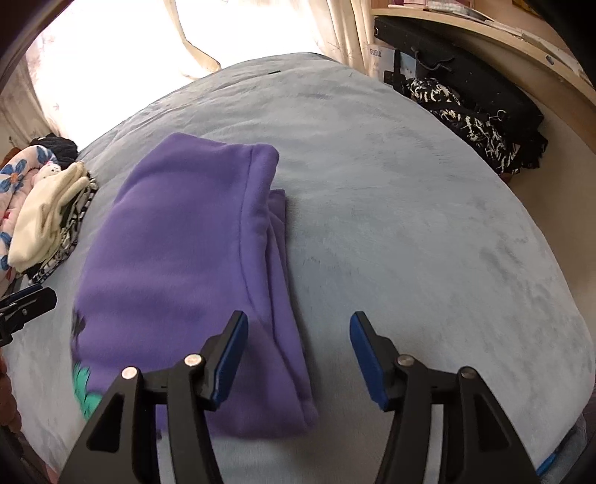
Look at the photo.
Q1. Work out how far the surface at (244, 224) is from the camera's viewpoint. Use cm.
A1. 16.9 cm

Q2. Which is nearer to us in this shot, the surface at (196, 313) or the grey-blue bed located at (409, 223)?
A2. the surface at (196, 313)

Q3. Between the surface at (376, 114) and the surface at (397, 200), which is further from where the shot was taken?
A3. the surface at (376, 114)

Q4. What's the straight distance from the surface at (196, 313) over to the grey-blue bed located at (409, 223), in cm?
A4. 21.7 cm

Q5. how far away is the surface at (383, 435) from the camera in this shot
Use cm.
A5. 12.5 cm

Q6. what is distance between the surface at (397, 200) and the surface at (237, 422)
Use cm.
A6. 25.9 cm

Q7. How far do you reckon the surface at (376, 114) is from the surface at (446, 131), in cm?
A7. 13.6 cm

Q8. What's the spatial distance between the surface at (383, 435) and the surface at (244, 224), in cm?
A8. 19.8 cm

